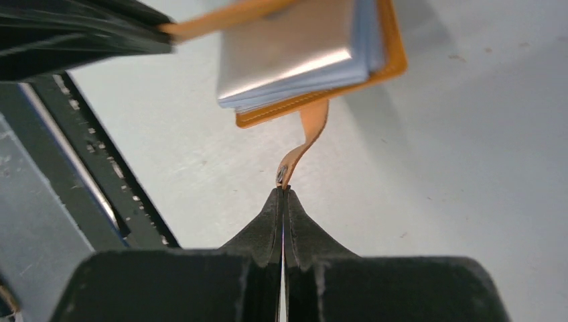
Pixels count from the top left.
depth from camera for the point at (x=439, y=178)
Report lengths in centimeters. Answer in JSON. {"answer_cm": 18.5}
depth from camera for the point at (x=74, y=206)
Report lengths in centimeters. Answer in JSON. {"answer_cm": 33.9}
depth from camera for the point at (x=548, y=157)
Report lengths in centimeters. Answer in JSON. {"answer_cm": 15.9}
depth from camera for the point at (x=250, y=84)
Report lengths in centimeters. Answer in JSON. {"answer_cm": 15.2}
depth from camera for the point at (x=264, y=237)
Report lengths in centimeters. Answer in JSON. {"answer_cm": 8.3}
depth from camera for the point at (x=195, y=130)
Report lengths in centimeters. Answer in JSON. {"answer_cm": 24.4}
How far do you reckon the point at (x=74, y=206) is from the point at (x=195, y=130), in centimeters? Answer in JSON. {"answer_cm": 21.4}
If you stretched a string from the point at (x=548, y=157) straight to the point at (x=307, y=103), how long would it be, in centimeters? Answer in JSON. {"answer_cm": 13.8}
